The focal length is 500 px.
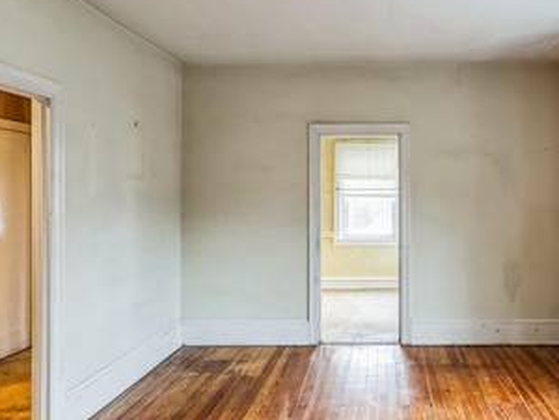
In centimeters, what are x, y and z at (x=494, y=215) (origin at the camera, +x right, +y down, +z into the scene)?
(203, 6, 444)

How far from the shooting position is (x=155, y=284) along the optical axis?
452 centimetres

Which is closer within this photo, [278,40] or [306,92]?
[278,40]

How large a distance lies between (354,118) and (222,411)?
2.70 metres

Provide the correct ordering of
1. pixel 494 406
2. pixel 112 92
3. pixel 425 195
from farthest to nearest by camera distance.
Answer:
pixel 425 195 → pixel 112 92 → pixel 494 406

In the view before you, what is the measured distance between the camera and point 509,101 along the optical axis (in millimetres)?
4365

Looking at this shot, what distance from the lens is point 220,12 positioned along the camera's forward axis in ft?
11.3

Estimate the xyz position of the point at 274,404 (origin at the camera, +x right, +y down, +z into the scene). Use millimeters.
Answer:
(4, 1301, 3511)

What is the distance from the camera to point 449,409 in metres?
3.17

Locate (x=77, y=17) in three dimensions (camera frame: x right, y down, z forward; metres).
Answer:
(-1.19, -1.18, 3.36)

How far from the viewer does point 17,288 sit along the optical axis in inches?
198

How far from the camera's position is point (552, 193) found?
4297mm

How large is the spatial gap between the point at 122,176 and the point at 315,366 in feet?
6.90

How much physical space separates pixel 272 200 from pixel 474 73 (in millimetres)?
2249

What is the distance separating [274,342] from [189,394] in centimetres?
123

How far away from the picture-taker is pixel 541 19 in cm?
319

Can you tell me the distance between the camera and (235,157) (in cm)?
495

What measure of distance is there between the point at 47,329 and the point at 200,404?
1.08 metres

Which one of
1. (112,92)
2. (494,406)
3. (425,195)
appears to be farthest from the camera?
(425,195)

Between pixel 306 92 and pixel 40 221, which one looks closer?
pixel 40 221

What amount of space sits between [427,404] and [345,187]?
459 cm

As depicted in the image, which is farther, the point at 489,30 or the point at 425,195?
the point at 425,195

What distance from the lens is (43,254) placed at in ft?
10.5
